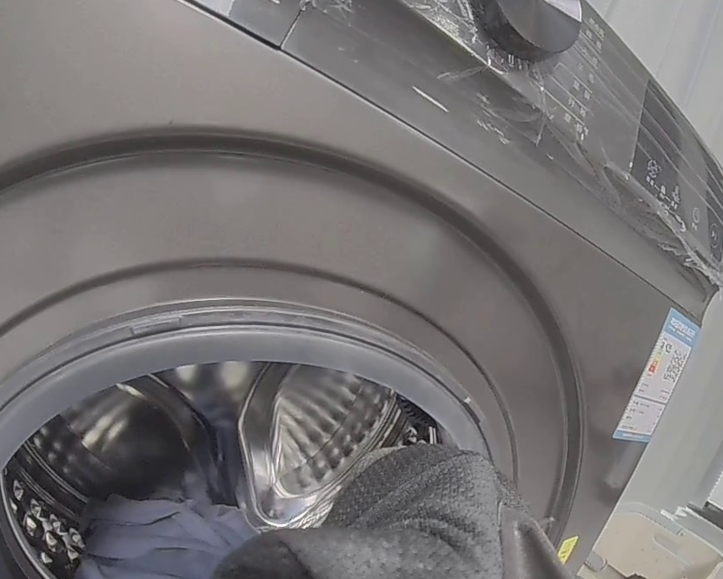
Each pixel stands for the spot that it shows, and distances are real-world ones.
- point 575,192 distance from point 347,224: 0.125 meters
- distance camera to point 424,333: 0.228 meters
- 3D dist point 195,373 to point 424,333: 0.333 meters
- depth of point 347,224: 0.198 meters
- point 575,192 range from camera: 0.222 meters
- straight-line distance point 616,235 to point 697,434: 1.953 meters
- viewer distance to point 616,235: 0.242 meters
